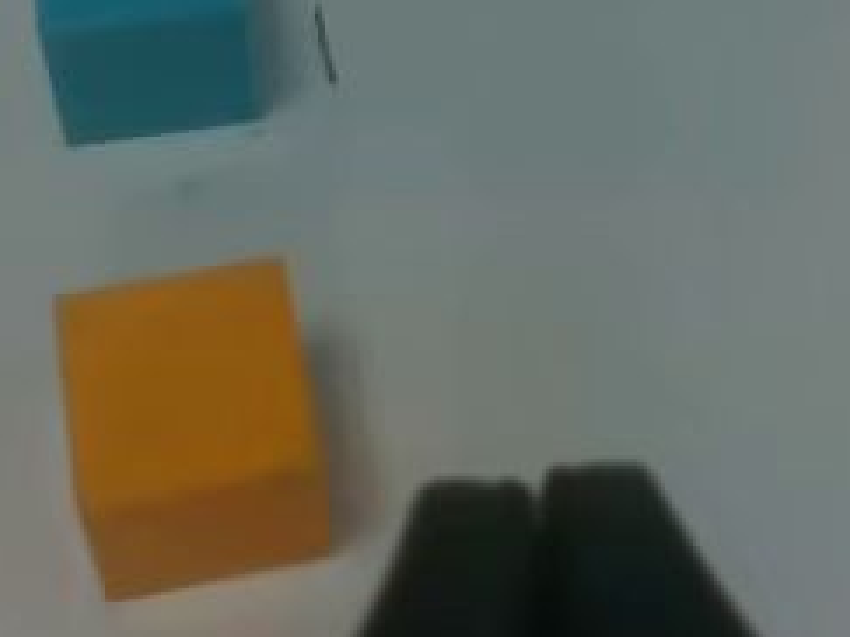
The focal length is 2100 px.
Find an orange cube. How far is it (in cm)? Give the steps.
Position in the image: (197, 442)
Opposite edges: (164, 277), (218, 577)
Span in the image = √((218 − 164)² + (577 − 277)²) = 305 px
Actual span ≈ 5.3 cm
Distance from the camera = focal length × actual span ÷ span in the image = 2100 × 5.3 ÷ 305 = 36.5 cm
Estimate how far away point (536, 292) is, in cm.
41.0
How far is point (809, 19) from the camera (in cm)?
45.1
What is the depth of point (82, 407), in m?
0.350
